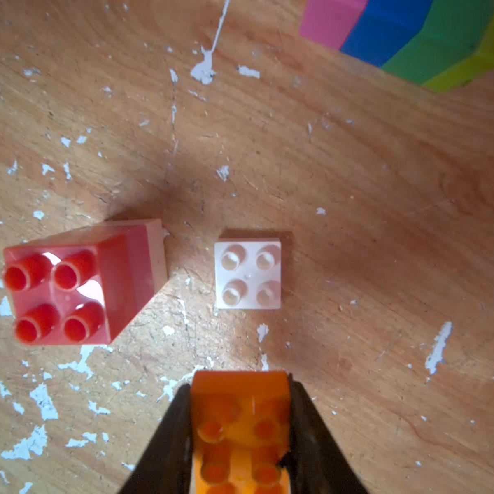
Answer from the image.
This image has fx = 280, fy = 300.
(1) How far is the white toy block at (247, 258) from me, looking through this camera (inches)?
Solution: 5.3 inches.
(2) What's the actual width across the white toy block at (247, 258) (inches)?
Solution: 1.2 inches.
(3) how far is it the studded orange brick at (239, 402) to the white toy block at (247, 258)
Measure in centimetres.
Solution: 6.3 centimetres.
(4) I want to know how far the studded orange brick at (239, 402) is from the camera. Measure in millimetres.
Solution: 85 millimetres.
